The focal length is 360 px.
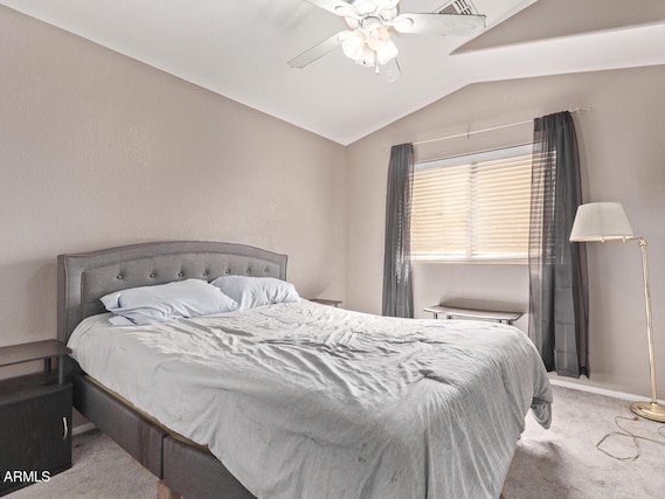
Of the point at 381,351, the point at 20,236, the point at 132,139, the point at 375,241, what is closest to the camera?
the point at 381,351

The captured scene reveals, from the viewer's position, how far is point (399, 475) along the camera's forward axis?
2.93 ft

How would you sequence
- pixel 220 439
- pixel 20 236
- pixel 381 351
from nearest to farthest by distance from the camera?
pixel 220 439 < pixel 381 351 < pixel 20 236

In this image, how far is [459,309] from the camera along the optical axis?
3583mm

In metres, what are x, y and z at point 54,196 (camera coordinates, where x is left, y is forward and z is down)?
(1.78, 2.34, -0.34)

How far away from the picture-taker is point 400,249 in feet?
13.1

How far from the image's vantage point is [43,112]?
2.31 meters

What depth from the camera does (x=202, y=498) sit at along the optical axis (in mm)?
1313

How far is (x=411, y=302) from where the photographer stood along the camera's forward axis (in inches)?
155

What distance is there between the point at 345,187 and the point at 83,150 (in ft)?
9.58

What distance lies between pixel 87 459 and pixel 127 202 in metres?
1.67

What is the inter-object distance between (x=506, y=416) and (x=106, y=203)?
277cm

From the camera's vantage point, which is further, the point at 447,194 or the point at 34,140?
the point at 447,194

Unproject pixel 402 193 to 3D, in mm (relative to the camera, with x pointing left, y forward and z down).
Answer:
(-802, 4031, -637)

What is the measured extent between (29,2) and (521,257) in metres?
4.09

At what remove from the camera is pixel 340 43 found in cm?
206

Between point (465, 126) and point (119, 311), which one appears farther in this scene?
point (465, 126)

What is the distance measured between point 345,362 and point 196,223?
2162 millimetres

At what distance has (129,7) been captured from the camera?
2.31m

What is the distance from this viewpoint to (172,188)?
295 centimetres

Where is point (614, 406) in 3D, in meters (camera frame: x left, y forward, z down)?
(-2.18, 2.70, 1.21)

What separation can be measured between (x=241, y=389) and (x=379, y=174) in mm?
3577
